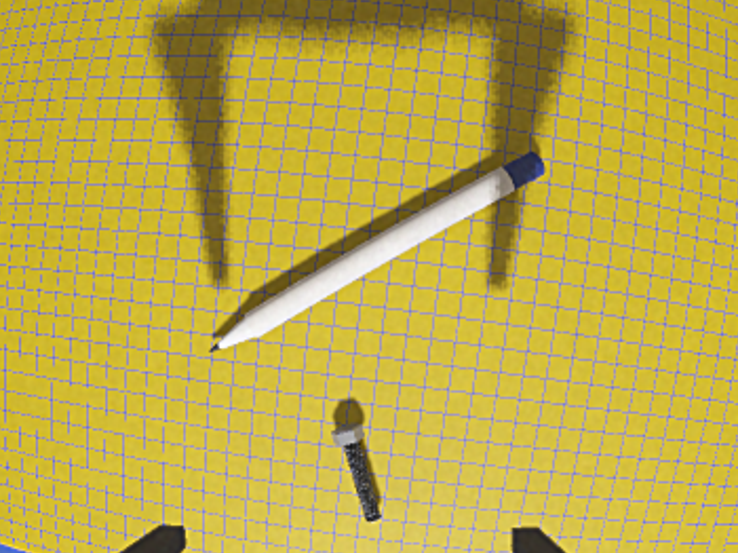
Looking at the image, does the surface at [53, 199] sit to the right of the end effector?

nope

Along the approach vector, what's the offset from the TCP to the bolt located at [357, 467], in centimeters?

5 centimeters

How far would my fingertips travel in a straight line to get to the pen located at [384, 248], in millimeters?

90 millimeters

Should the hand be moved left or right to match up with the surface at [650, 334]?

right

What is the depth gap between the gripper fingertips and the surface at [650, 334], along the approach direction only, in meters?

0.06 meters

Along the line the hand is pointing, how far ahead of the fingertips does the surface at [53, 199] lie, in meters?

0.06 meters

